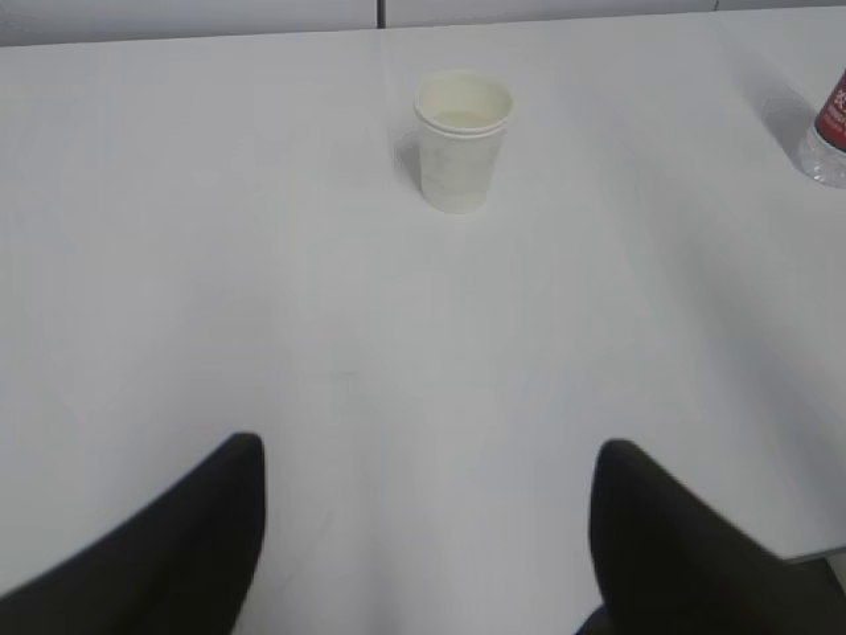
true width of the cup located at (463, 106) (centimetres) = 5.6
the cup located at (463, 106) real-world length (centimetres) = 10.1
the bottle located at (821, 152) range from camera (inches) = 20.6
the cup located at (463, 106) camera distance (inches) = 19.3
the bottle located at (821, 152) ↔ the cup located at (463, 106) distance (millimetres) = 291
